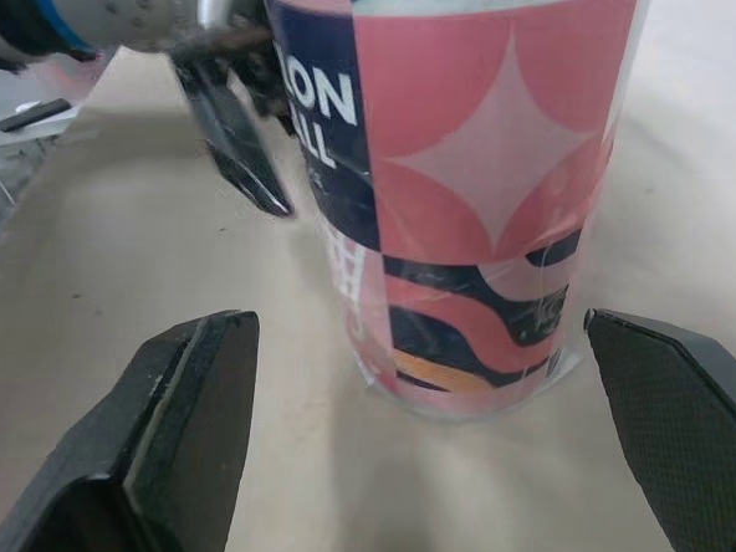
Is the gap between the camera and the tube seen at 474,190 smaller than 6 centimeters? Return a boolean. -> false
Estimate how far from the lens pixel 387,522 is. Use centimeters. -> Roughly 10.5 centimeters.
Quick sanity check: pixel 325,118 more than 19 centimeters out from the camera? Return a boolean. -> false
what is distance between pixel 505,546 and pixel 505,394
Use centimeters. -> Approximately 3.4 centimeters.
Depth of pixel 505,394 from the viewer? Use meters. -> Pixel 505,394 sits about 0.119 meters away.
